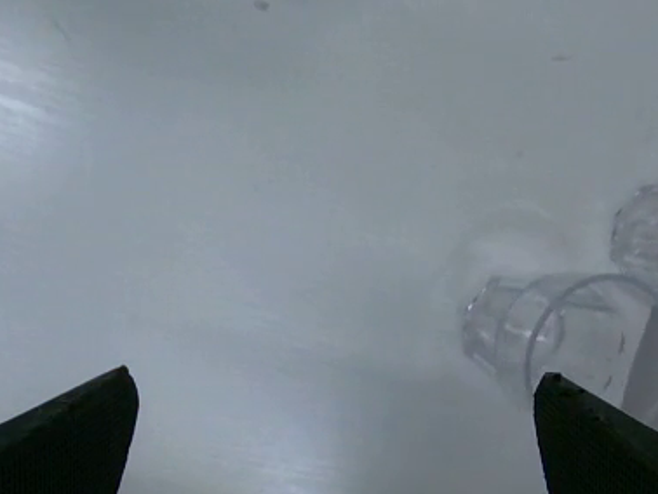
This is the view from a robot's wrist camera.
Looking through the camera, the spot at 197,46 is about 34 cm away.
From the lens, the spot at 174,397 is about 35 cm away.
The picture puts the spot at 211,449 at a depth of 36 cm.
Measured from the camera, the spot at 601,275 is 39 cm away.
